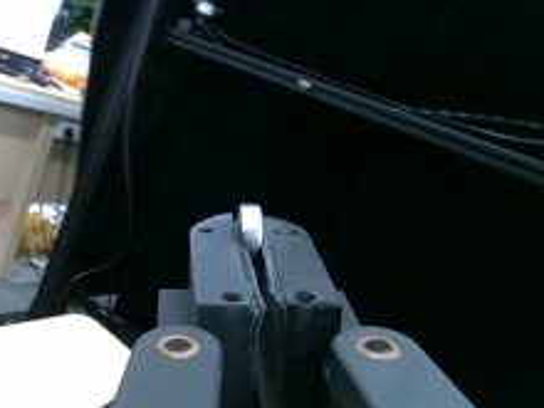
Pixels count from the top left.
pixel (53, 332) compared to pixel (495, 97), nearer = pixel (53, 332)
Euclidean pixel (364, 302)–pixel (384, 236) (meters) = 0.16
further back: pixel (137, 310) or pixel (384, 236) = pixel (137, 310)
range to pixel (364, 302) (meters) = 1.25
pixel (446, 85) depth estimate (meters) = 1.20
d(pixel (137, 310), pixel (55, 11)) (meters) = 1.22
